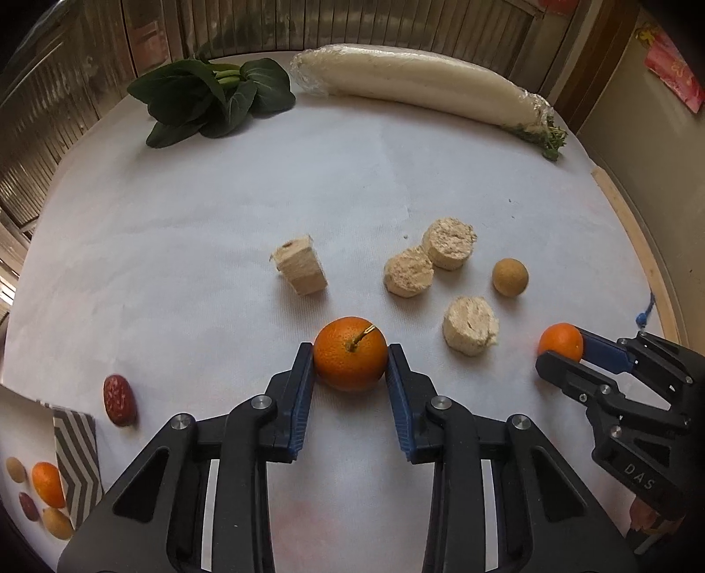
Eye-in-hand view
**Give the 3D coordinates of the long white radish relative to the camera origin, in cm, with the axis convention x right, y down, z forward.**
(8.1, -20.8, 20.5)

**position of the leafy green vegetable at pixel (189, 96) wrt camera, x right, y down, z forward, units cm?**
(-15.6, -18.8, 18.2)

